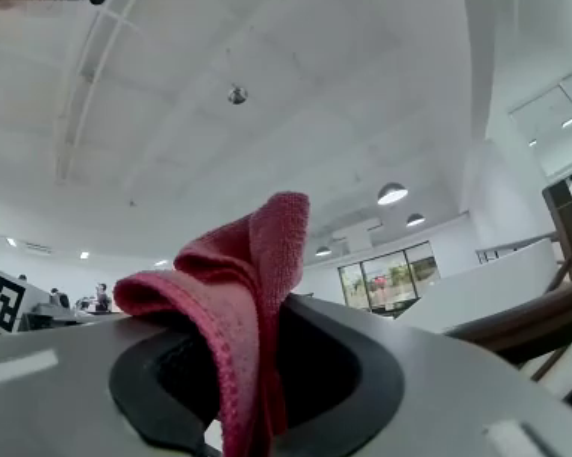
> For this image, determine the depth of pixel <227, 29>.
180.7 cm
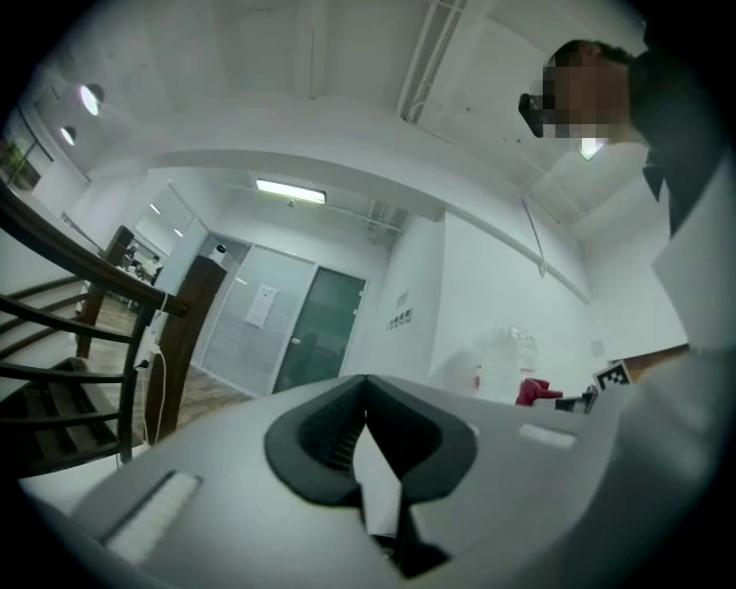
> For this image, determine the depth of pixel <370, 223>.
297.8 cm
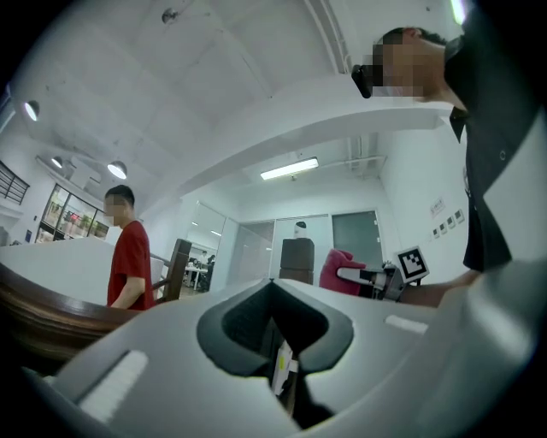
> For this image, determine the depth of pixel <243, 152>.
113.0 cm
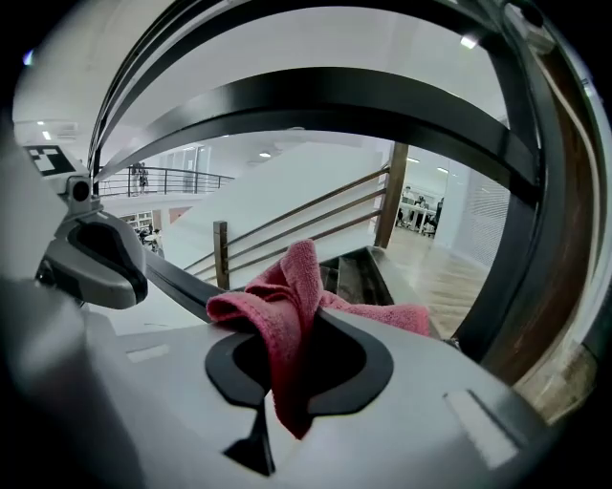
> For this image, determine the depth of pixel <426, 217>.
333.9 cm
